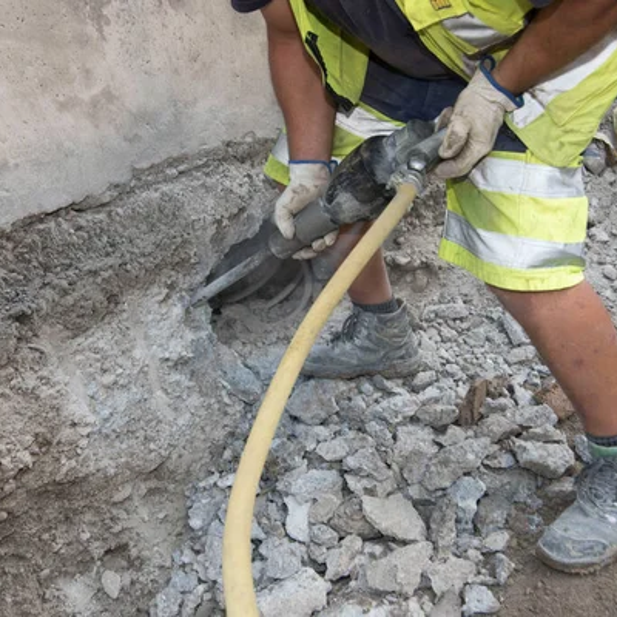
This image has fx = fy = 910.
I'm wondering how far the metal tool on rubble at (333, 207) is from the small rock at (400, 569).
(A) 15 cm (B) 67 cm (C) 25 cm (D) 41 cm
(B)
How far apart are the spot at (250, 204) and the yellow-green safety shorts at (492, 212) in real space, point to point?
(A) 41 cm (B) 67 cm
(B)
What's the z-distance of the yellow-green safety shorts from the camera?
(A) 431 cm (B) 155 cm (C) 218 cm (D) 307 cm
(B)
Please verify whether the lens is less than 90 cm from the spot at (250, 204).
(A) Yes (B) No
(B)
which is deeper the small rock at (400, 569) or the yellow air hose
(A) the small rock (B) the yellow air hose
(A)
depth from camera for the metal tool on rubble at (333, 207)
(A) 106 cm (B) 270 cm (C) 169 cm
(C)
